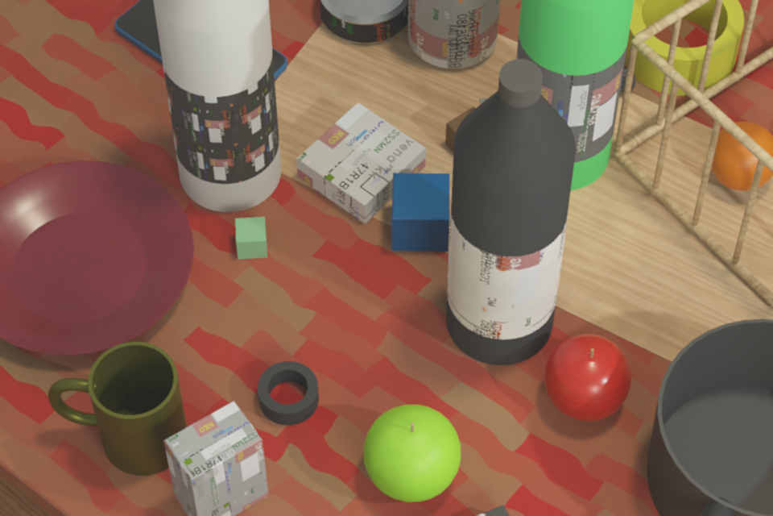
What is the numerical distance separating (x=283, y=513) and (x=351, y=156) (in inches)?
12.94

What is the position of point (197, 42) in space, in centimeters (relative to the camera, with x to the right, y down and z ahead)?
(-14.3, -16.3, 146.1)

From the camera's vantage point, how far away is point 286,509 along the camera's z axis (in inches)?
58.42

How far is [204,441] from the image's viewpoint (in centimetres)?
141.4

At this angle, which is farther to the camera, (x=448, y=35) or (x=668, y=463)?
(x=448, y=35)

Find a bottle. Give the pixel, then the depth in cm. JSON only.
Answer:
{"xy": [508, 220], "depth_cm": 139.0}

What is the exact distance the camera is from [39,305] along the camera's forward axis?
62.40 inches

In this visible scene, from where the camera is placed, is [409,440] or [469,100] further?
[469,100]

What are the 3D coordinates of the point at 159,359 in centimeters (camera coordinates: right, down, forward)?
(-17.3, 7.7, 146.9)

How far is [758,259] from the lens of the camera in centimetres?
161.4

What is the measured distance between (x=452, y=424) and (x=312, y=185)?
26.0cm

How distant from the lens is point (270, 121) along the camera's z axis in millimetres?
1582

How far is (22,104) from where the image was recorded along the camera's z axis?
170.9 cm

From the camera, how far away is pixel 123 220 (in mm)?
1632

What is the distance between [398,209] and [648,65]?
28.0cm

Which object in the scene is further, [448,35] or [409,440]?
[448,35]

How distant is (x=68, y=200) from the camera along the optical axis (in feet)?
5.378

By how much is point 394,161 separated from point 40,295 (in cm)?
31.7

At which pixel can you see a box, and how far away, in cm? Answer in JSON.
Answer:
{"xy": [217, 464], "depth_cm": 140.4}
